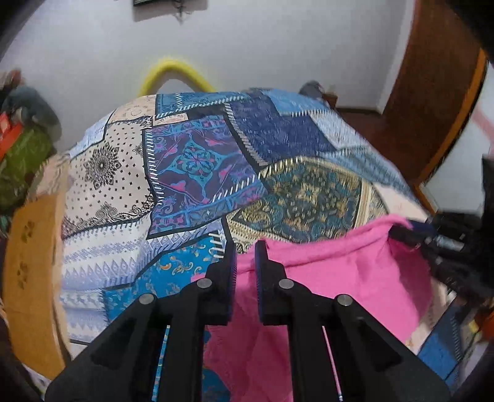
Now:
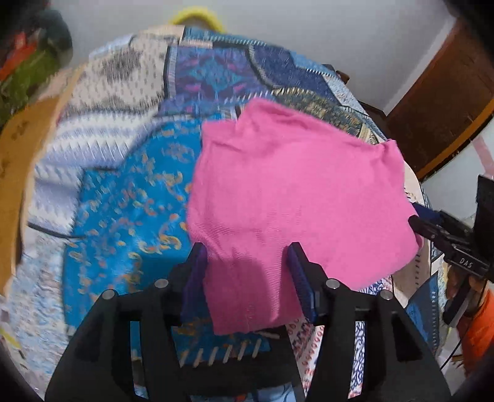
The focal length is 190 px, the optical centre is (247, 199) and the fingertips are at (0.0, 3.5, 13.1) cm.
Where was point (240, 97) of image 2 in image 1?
[228, 191]
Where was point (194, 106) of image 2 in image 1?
[184, 215]
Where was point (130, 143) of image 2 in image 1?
[136, 257]
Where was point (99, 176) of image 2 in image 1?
[118, 294]
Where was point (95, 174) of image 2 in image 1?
[114, 294]
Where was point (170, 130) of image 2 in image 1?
[167, 265]
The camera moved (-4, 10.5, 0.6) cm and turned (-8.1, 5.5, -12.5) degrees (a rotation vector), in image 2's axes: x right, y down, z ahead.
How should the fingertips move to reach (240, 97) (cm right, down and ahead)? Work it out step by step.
Same point in image 1: (228, 191)
Lens distortion: too large to triangulate
Depth ≈ 29.1 cm
Right of the camera ≈ -1.1 cm
Down from the camera ≈ -17.4 cm
From the fingertips = (right, down, depth) - fingertips = (-1.1, -17.4, 29.1) - (0.0, 3.5, 13.1) = (-1.1, -20.9, 16.0) cm
Between the fingers? no
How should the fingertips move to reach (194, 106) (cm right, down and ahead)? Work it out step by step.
Same point in image 1: (184, 215)
Lens distortion: too large to triangulate
Depth ≈ 26.2 cm
Right of the camera ≈ -8.2 cm
Down from the camera ≈ -14.5 cm
From the fingertips = (right, down, depth) - fingertips = (-8.2, -14.5, 26.2) - (0.0, 3.5, 13.1) = (-8.2, -18.0, 13.1) cm
Between the fingers? no
